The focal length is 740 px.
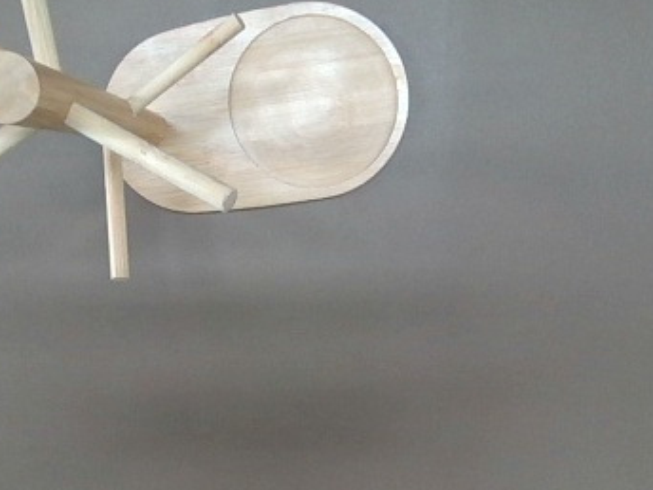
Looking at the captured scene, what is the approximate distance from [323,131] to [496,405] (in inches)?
9.65

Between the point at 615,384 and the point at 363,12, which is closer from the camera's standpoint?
the point at 363,12

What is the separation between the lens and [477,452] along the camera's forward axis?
569mm

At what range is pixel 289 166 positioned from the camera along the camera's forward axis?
530 millimetres

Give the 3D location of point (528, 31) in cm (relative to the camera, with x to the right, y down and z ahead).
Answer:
(14.1, -14.9, 53.5)

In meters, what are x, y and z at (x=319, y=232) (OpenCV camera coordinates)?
(-0.005, -0.008, 0.542)

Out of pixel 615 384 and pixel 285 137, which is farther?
pixel 615 384

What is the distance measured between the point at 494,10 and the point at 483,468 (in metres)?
0.339

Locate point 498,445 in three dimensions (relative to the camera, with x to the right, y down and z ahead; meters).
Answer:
(0.133, 0.156, 0.570)

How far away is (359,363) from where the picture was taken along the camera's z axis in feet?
1.822

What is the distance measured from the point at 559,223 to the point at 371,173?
14.5 cm

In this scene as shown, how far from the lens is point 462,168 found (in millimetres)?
543

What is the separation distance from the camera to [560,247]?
554 mm

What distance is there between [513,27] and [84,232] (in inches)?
13.32

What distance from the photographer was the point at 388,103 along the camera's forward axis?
528mm

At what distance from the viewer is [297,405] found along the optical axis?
556 mm

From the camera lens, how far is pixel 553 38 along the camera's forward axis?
0.536 meters

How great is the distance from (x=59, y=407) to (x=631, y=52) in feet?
1.614

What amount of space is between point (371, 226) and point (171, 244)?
0.480 feet

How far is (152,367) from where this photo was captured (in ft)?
1.790
